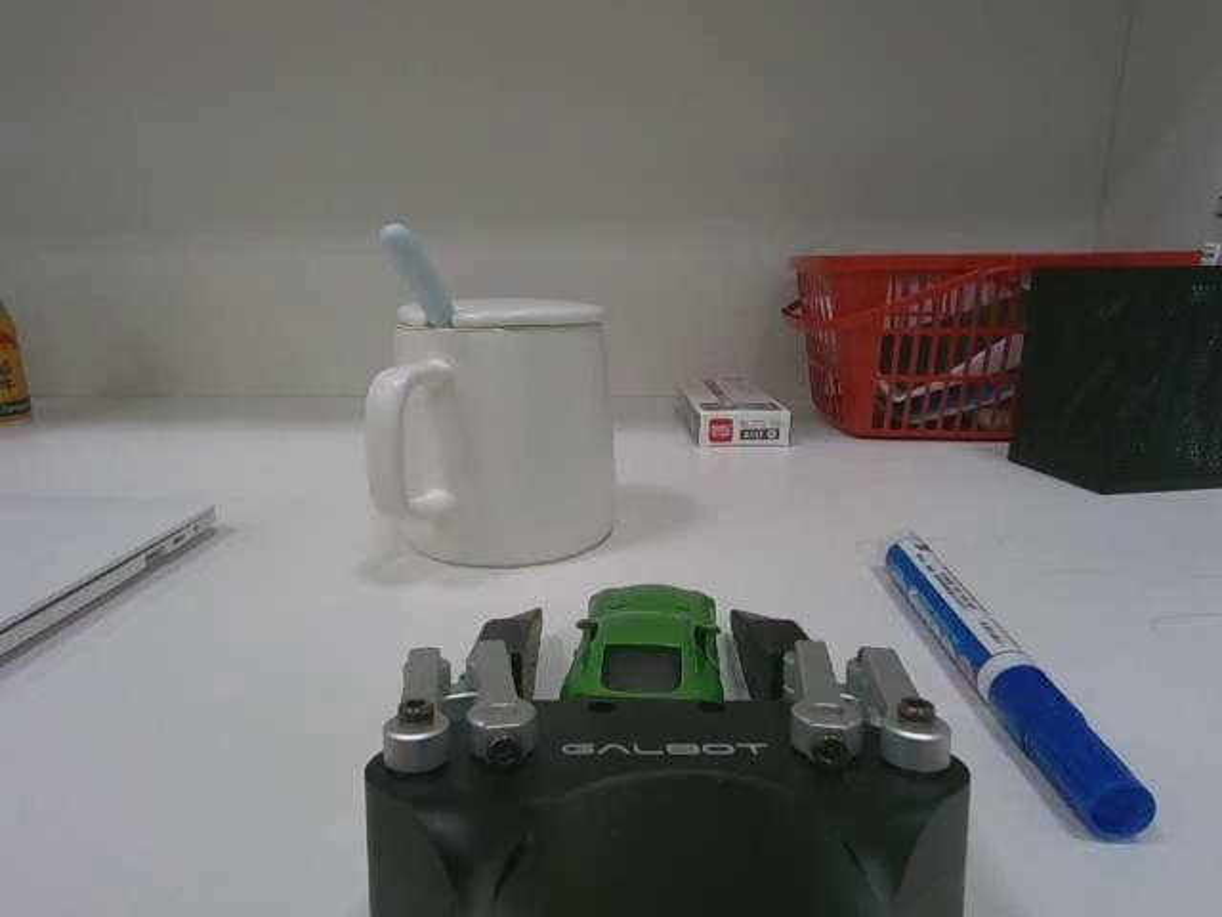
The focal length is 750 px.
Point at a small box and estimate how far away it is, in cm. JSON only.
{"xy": [737, 413], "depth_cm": 46.3}
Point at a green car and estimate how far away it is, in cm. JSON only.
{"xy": [646, 642], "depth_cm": 17.7}
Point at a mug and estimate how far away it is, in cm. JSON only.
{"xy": [501, 428], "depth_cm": 27.0}
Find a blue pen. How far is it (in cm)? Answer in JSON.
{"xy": [1014, 677], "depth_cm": 17.8}
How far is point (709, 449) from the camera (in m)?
0.463
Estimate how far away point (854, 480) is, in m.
0.395
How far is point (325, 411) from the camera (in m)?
0.594
